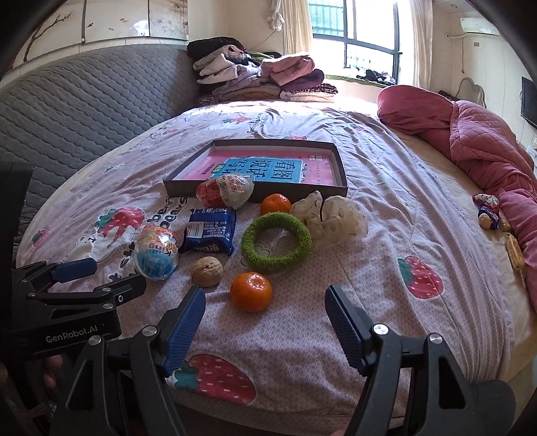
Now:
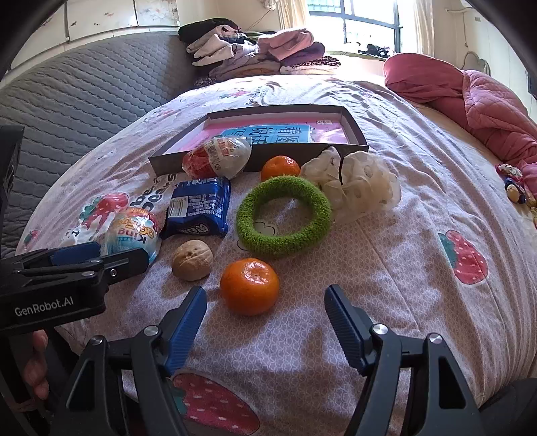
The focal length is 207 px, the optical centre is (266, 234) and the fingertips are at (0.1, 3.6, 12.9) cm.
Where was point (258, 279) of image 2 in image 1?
[258, 286]
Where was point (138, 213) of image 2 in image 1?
[163, 232]
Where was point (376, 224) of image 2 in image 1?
[346, 250]
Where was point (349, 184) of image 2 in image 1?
[326, 221]
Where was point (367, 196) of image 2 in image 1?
[339, 231]
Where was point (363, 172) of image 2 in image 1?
[337, 213]
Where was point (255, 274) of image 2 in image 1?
[256, 283]
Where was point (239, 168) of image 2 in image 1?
[243, 201]
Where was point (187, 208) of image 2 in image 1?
[202, 231]
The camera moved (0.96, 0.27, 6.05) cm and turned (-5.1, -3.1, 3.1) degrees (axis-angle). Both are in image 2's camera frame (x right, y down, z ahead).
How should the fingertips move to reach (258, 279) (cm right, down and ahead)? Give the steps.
In image 1: (258, 286)
Lens distortion: small
With the camera's turn undone = (258, 286) rotated by (5.1, 3.1, -3.1) degrees = (272, 267)
Disparity in x = 272 - 258 = 14 px
Pixels from centre = 272 - 266 = 6 px
Depth = (focal length * move right - pixels from centre * move ahead) / disparity = (207 * 0.96 - 6 * 6.05) / 14 = (198.72 - 36.3) / 14 = 162.42 / 14 = 11.6 cm
Right of the camera = (x - centre x) * depth / focal length = (258 - 266) * 11.6 / 207 = -0.4 cm
Down from the camera = (y - centre y) * depth / focal length = (279 - 234) * 11.6 / 207 = 2.5 cm
From the fingertips = (right, down, depth) - fingertips = (-0.4, 2.5, 11.6) - (0.1, 3.6, 12.9) = (-0.5, -1.1, -1.3) cm
Between the fingers? maybe
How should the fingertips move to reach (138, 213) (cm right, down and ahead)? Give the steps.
In image 1: (163, 232)
Lens distortion: too large to triangulate
Depth by eye: about 15.8 cm
Right of the camera: about -11.4 cm
Down from the camera: about -1.9 cm
From the fingertips = (right, down, depth) - fingertips = (-11.4, -1.9, 15.8) - (0.1, 3.6, 12.9) = (-11.5, -5.5, 2.9) cm
Between the fingers? no
